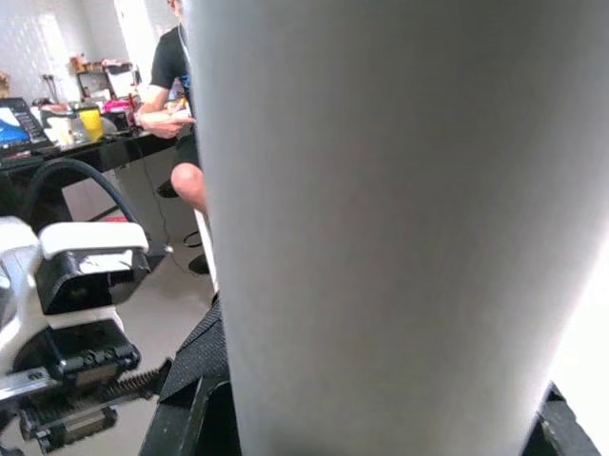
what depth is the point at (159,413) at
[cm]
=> 6.4
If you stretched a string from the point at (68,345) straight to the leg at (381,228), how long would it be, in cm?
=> 18.6
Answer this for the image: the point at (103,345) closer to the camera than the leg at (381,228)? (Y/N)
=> N
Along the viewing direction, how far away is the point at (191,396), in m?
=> 0.066
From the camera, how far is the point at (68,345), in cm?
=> 17.8
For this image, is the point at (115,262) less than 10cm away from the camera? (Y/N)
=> N
